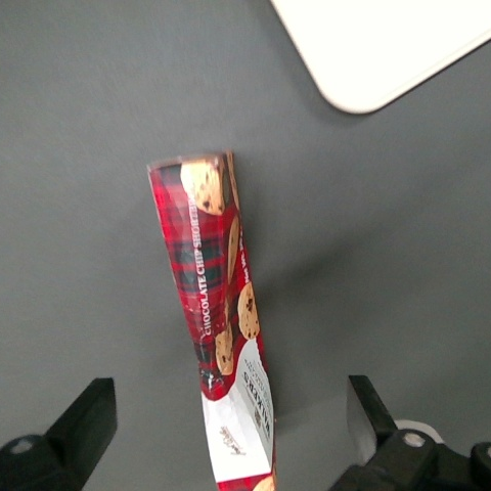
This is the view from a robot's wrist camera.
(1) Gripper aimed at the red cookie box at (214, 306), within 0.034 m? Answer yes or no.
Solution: yes
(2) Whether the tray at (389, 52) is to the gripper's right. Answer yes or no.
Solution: yes
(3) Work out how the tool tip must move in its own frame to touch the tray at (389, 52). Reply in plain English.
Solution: In the tool frame, the offset from the fingertips to the tray at (389, 52) is 0.109 m to the right, 0.174 m up and 0.154 m forward.
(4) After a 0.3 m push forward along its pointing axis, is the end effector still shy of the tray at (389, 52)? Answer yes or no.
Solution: no
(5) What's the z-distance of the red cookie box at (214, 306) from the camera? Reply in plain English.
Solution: The z-distance from the camera to the red cookie box at (214, 306) is 0.234 m.
